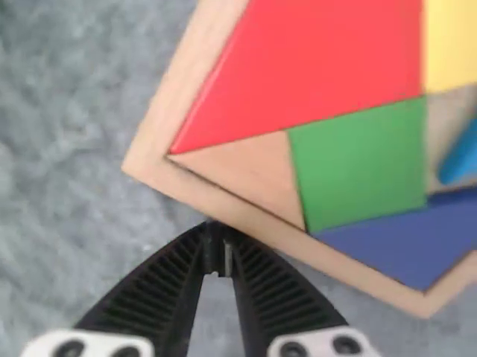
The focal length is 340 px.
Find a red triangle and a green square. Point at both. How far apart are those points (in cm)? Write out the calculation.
Red triangle: pixel (303, 61), depth ≈ 10.2 cm
Green square: pixel (358, 161), depth ≈ 11.3 cm
Gap across the image ≈ 3.6 cm
Depth gap = 11.3 - 10.2 = 1.1 cm
Distance = √(gap across the image² + depth gap²) = √(3.6² + 1.1²) = 3.8 cm
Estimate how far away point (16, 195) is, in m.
0.119
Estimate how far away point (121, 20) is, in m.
0.095
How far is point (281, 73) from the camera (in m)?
0.103
